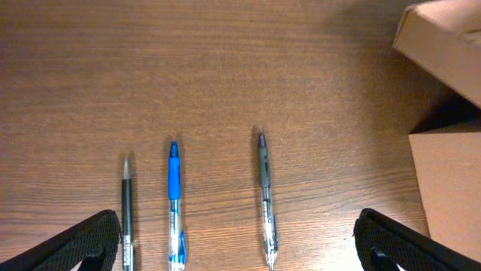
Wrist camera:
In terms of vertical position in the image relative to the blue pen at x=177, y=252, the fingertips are further up.
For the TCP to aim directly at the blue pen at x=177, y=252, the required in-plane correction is 6.2cm left and 13.6cm down.
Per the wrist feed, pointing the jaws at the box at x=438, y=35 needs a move up.
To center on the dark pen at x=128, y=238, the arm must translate left.
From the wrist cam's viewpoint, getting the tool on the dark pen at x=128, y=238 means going down.
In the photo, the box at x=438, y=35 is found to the right of the gripper.
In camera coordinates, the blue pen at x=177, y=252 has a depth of 24.0cm.
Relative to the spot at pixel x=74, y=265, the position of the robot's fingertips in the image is higher.
